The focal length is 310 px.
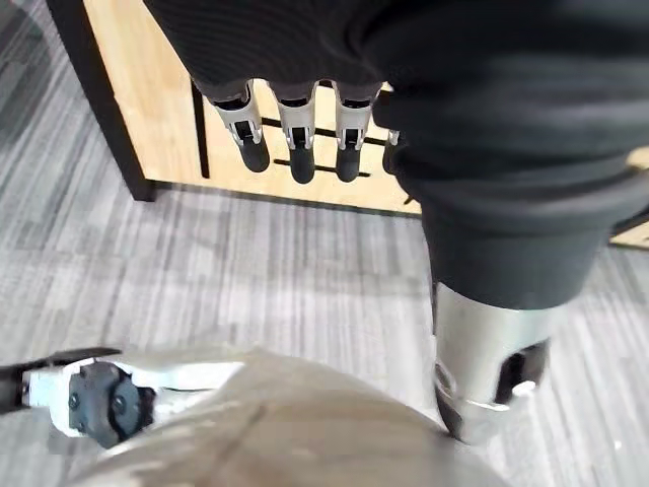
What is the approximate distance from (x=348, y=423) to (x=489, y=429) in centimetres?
7.4

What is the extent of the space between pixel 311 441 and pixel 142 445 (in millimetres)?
76

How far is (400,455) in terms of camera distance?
4.82 inches

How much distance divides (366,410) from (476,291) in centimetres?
11.2

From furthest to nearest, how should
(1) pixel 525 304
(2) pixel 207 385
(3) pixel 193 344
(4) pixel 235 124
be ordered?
1. (3) pixel 193 344
2. (2) pixel 207 385
3. (4) pixel 235 124
4. (1) pixel 525 304

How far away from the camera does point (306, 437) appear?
141mm

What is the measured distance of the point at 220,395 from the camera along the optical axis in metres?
0.18

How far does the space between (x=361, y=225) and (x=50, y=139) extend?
55.7cm

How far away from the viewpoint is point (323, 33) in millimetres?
63

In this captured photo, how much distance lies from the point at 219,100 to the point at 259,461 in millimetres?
152

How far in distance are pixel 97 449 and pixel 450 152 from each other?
497 mm

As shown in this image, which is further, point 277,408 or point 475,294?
point 277,408

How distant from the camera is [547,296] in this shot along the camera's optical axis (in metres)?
0.06

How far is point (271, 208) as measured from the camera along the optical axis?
564 mm

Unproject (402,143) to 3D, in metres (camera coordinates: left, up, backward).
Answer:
(-0.015, 0.025, -0.068)

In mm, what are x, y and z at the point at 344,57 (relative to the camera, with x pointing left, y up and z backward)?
(-2, 44, -69)

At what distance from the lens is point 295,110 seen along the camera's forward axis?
0.474 ft

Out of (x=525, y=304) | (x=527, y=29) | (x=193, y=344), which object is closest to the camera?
(x=527, y=29)

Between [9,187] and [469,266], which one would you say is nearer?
[469,266]

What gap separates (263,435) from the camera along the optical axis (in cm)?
14.7

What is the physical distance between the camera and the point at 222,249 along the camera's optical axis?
0.51m

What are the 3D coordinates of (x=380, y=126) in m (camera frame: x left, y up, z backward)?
(-0.010, 0.027, -0.065)

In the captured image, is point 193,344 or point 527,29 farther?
point 193,344
